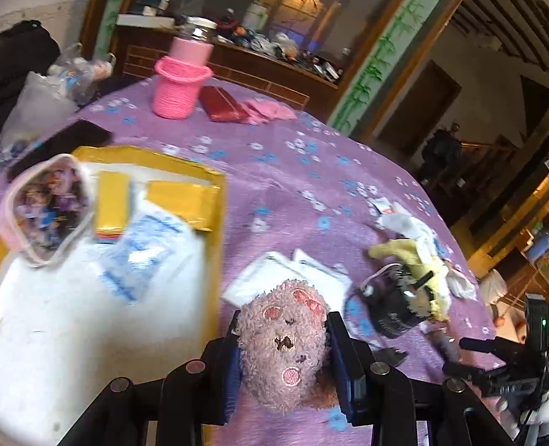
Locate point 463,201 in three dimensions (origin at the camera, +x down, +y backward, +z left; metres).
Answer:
(-0.312, -2.422, -2.183)

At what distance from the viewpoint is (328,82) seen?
43.72 inches

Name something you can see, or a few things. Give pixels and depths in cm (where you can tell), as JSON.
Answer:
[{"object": "blue-white packet", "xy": [137, 254], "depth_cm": 18.2}, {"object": "cartoon-print pouch", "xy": [48, 207]}, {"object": "yellow-edged box", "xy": [209, 178], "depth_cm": 27.1}, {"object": "fuzzy pink plush toy", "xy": [285, 360], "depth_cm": 8.6}]

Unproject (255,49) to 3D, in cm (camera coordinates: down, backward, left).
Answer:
(-80.0, -99.5, 9.3)

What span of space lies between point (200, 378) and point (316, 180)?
1.352 ft

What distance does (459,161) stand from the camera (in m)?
2.645

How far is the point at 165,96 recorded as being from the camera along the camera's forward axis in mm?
376

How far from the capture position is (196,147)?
1.221ft

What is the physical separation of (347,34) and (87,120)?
1296 mm

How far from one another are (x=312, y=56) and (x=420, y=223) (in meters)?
1.157

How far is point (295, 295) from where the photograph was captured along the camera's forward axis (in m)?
0.108

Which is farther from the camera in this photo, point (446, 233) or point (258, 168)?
point (446, 233)

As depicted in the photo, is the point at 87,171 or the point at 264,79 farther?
the point at 264,79

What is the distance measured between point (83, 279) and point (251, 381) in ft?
0.549

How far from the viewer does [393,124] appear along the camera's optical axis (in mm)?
4261

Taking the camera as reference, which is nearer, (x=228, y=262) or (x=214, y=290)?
(x=214, y=290)

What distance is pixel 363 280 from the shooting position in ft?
1.010

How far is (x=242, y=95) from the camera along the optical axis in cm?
59.1
